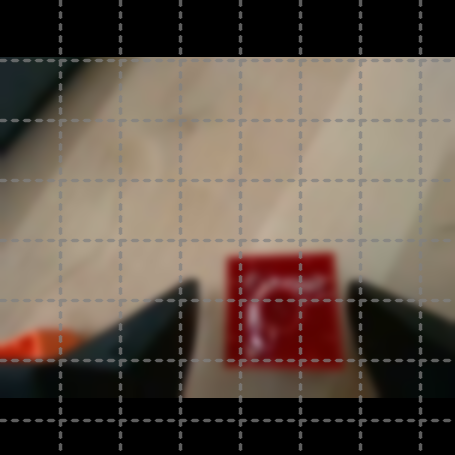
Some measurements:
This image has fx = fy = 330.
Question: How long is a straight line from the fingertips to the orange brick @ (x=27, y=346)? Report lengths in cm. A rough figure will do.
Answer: 8 cm

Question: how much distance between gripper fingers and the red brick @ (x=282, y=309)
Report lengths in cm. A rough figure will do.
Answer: 2 cm

